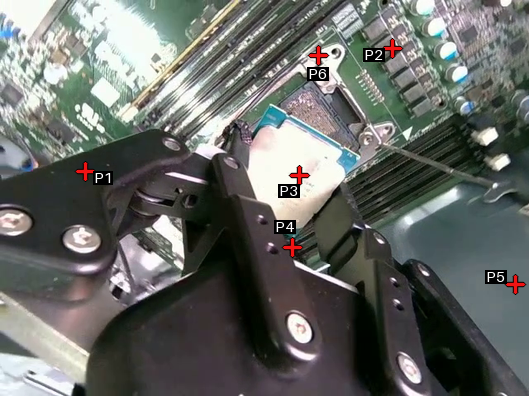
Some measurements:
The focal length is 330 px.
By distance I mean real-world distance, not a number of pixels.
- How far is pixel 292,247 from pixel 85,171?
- 182 mm
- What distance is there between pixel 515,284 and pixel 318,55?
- 151 mm
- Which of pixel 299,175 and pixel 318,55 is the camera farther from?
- pixel 318,55
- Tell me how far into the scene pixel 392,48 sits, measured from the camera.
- 167 mm
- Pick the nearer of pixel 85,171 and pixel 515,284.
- pixel 85,171
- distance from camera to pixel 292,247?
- 244 mm
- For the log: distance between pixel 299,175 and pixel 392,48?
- 86 mm
